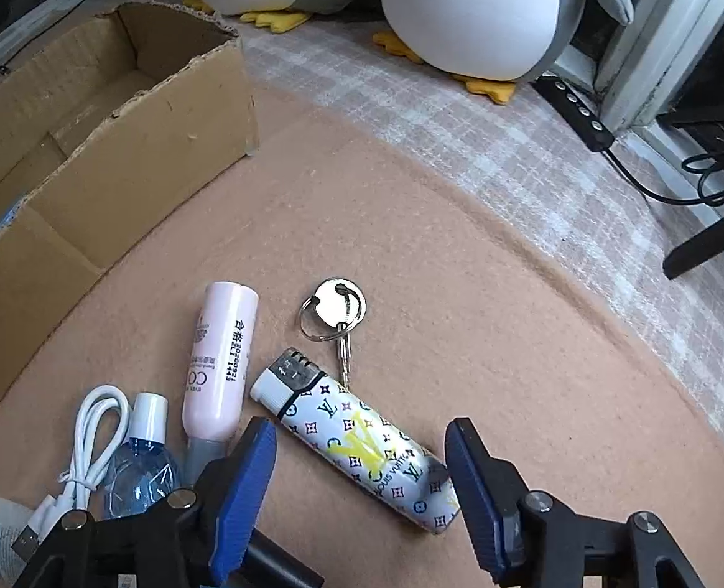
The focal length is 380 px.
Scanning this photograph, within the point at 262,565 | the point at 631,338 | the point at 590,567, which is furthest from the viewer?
the point at 631,338

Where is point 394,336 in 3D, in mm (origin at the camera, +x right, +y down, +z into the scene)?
(12, 16, 145)

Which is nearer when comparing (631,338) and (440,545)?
(440,545)

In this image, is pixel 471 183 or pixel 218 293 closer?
pixel 218 293

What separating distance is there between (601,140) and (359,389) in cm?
21.7

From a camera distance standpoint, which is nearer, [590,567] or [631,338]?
[590,567]

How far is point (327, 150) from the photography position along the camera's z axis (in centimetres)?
18.2

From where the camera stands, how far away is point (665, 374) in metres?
0.144

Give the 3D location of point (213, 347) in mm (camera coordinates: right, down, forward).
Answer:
(-49, 17, 119)

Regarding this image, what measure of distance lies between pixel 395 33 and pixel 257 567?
29.0 cm

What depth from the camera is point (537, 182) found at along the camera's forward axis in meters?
0.188

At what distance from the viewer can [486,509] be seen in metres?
0.072

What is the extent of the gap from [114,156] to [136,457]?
107 mm

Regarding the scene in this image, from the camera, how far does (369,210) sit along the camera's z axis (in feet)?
0.552

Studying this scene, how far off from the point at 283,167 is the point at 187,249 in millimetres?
60

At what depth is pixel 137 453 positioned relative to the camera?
110mm

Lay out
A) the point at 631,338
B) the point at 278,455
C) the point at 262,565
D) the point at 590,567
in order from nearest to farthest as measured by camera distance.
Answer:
the point at 590,567
the point at 262,565
the point at 278,455
the point at 631,338

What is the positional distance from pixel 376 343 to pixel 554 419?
3.08 inches

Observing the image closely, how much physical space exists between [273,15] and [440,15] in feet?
0.487

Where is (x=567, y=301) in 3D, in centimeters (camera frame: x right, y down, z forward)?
(9.3, 0.2, 15.6)

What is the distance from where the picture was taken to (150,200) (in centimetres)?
14.1

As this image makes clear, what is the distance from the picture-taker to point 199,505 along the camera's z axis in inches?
2.62

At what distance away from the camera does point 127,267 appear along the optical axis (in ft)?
0.493
